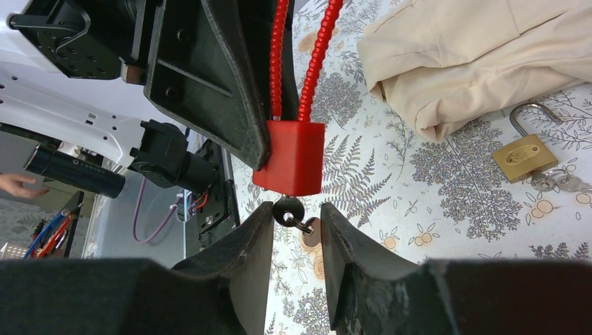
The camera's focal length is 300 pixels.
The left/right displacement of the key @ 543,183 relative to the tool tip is 7.9 in right.
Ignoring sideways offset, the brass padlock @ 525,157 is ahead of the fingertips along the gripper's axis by 3.5 in.
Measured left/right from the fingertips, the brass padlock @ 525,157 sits 7.6 in right.
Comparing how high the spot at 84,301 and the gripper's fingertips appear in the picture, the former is lower.
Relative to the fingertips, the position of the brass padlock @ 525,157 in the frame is higher.
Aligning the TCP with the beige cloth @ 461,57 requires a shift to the right.
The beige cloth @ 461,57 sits 11.6 in from the camera.
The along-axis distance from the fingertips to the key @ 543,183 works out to 2.7 in.
